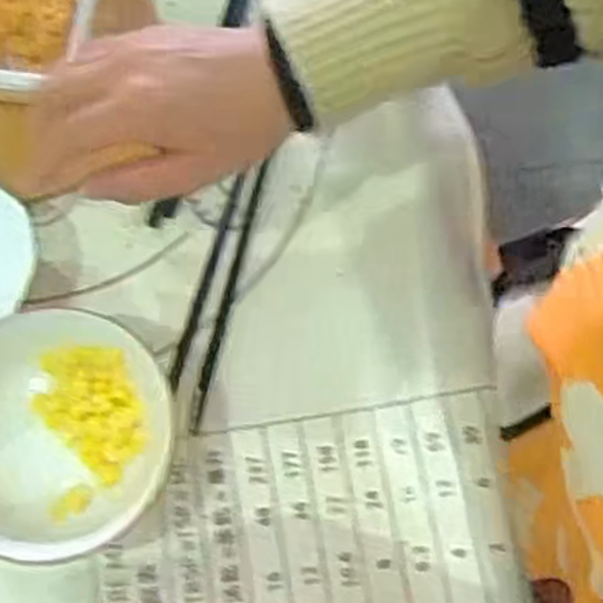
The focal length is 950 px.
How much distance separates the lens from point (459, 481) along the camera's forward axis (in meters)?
0.51

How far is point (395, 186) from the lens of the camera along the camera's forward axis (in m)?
0.53

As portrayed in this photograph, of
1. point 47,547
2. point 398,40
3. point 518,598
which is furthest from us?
point 518,598

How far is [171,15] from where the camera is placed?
579mm

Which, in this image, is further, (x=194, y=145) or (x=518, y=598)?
(x=518, y=598)

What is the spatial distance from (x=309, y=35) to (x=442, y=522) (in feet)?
0.84

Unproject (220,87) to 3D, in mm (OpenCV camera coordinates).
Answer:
(-34, -90, 396)

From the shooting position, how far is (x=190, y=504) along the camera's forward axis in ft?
1.67

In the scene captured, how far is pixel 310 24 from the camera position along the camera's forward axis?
1.326 ft

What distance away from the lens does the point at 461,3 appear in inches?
15.45

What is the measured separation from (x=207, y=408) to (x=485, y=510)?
151 mm

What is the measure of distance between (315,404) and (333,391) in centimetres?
1.2

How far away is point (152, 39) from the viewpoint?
0.41 meters

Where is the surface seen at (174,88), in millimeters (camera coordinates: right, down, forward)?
(-53, -89, 389)

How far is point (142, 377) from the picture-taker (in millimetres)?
484

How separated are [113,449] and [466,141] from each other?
0.834ft

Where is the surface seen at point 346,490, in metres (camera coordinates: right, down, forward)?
(0.022, 0.097, 0.513)

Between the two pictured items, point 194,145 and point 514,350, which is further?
point 514,350

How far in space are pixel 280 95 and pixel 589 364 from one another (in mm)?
193

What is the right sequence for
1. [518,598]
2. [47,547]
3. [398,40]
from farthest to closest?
[518,598] > [47,547] > [398,40]

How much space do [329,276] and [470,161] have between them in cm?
10.1

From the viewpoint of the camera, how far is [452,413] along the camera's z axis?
20.16 inches
